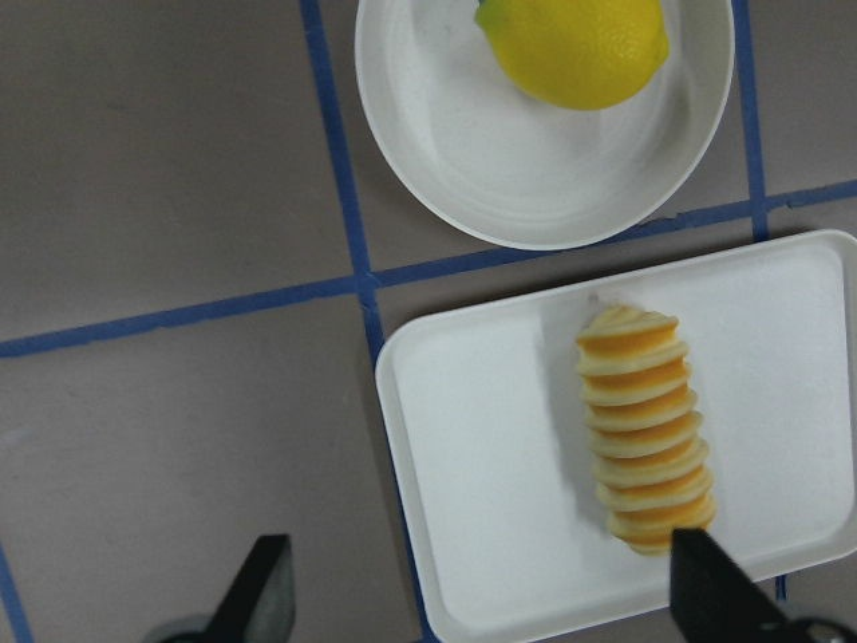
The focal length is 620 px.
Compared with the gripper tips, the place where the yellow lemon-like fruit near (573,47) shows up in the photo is higher.
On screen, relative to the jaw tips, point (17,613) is lower.
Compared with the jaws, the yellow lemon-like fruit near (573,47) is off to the right.
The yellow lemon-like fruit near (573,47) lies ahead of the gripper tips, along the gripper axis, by 14.6 centimetres.
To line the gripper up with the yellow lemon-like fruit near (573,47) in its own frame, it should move 5.3 centimetres to the right and 16.9 centimetres up.
